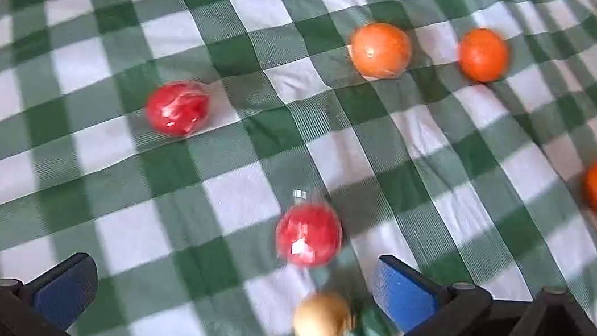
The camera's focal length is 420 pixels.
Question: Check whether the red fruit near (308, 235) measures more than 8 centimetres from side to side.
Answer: No.

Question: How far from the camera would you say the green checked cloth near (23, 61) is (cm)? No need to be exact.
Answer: Approximately 25 centimetres.

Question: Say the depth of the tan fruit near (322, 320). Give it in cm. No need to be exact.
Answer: Approximately 17 centimetres.

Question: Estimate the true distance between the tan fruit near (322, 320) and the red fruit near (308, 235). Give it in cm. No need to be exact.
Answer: Approximately 4 centimetres.

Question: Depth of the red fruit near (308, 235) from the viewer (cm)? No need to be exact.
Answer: Approximately 19 centimetres.

